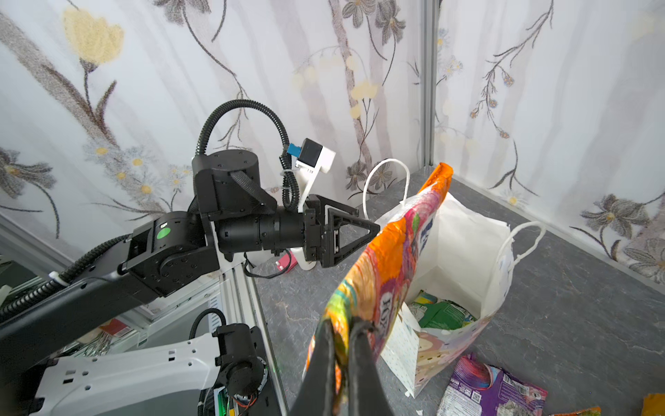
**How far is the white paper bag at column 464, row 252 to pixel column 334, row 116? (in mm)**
~460 mm.

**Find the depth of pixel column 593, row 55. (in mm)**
~427 mm.

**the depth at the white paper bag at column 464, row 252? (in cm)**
~42.6 cm.

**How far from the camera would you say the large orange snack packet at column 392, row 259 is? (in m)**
~0.130 m.

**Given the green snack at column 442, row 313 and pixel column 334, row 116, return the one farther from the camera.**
Pixel column 334, row 116.

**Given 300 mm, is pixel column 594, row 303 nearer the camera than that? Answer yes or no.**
No.

